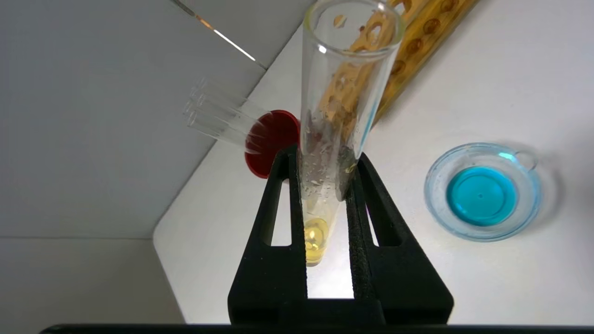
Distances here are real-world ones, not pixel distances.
The distance separating the point at 509,30 and the point at 35,160 is roughly 59 cm.
The range from the camera to the point at 579,21 is 29 cm.
The image puts the point at 43,30 at a depth of 31 cm.
The 3D distance between the point at 260,112 and the point at 579,21 comes to 39 cm.
Measured from the camera, the point at 260,112 is 50 cm away.
